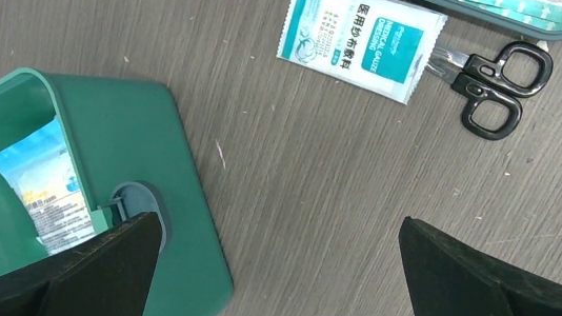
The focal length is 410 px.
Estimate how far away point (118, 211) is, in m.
0.251
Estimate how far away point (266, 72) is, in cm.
31.9
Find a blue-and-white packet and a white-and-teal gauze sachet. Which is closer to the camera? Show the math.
Blue-and-white packet: pixel (42, 189), depth ≈ 32.7 cm
White-and-teal gauze sachet: pixel (359, 34), depth ≈ 27.5 cm
Depths: 27.5 < 32.7
Closer to the camera: white-and-teal gauze sachet
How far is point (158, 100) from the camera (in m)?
0.328
